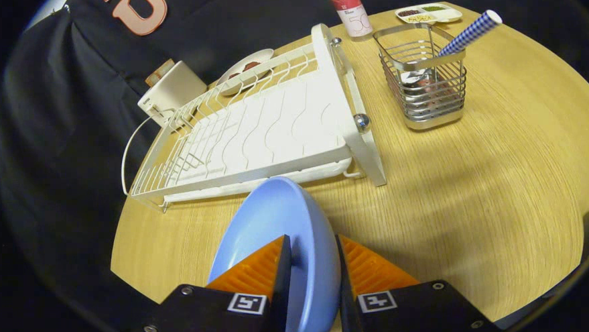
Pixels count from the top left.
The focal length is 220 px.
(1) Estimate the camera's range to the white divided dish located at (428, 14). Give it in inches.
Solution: 12.4
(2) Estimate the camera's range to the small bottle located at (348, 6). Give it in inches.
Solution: 12.1
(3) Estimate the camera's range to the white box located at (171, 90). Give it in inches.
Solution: 19.4
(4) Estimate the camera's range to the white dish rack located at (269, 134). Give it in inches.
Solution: 12.9
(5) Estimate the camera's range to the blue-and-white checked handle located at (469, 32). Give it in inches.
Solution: 3.3
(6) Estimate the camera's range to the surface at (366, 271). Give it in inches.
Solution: 3.7
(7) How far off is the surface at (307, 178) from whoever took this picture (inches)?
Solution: 8.4
